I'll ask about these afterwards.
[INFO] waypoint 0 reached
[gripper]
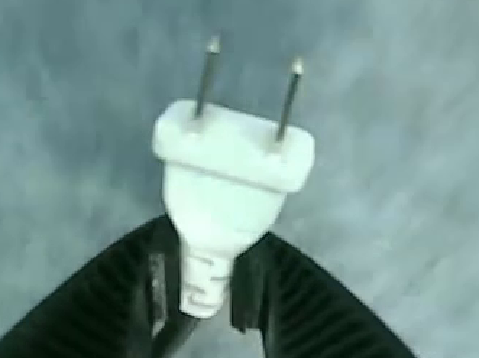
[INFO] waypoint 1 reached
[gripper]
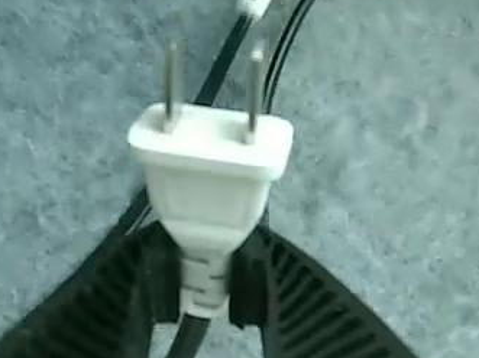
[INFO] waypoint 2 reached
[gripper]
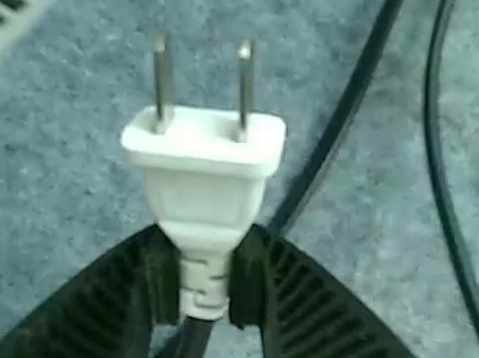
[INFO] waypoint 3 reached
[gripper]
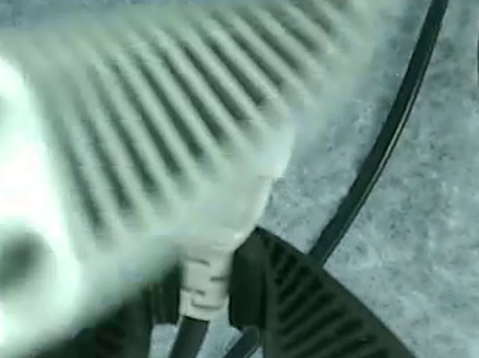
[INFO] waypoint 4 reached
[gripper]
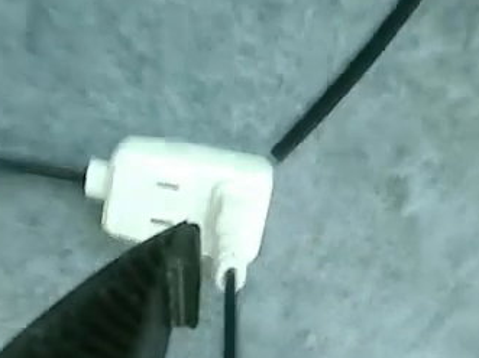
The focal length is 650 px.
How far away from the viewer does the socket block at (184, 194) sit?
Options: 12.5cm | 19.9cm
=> 19.9cm
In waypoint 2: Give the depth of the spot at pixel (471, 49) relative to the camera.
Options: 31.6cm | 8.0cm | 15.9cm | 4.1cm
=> 15.9cm
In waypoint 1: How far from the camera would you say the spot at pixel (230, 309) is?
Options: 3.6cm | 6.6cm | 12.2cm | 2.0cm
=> 12.2cm
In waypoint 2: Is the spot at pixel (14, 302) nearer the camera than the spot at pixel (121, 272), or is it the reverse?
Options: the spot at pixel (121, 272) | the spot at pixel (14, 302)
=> the spot at pixel (121, 272)
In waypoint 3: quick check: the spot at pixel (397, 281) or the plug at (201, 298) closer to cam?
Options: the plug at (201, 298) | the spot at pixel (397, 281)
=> the plug at (201, 298)
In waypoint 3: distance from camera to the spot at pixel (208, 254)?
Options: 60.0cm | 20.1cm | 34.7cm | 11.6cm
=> 11.6cm
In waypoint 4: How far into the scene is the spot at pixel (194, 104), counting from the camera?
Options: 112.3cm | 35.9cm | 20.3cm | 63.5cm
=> 20.3cm
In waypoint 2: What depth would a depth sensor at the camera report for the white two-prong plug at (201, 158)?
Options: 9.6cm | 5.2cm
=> 9.6cm
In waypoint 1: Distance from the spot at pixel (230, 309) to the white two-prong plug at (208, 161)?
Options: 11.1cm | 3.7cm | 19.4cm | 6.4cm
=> 3.7cm
